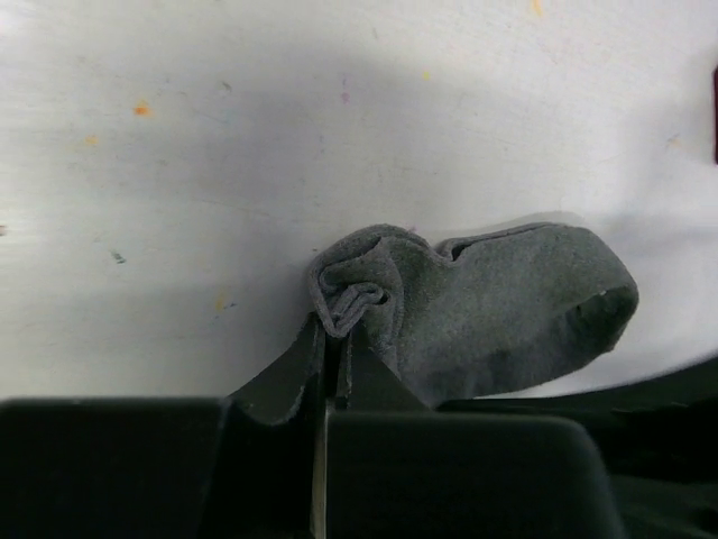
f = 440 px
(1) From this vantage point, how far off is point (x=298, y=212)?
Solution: approx. 14.1 centimeters
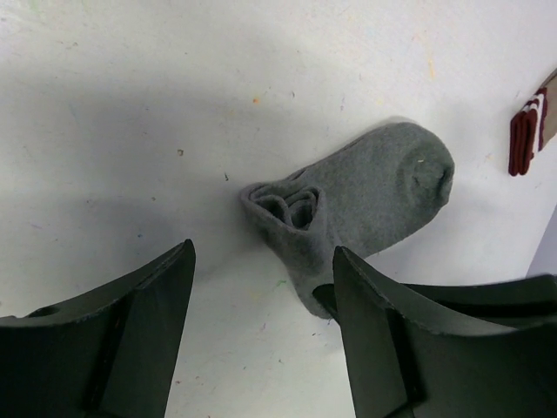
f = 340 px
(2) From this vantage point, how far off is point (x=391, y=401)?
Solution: approx. 7.6 centimeters
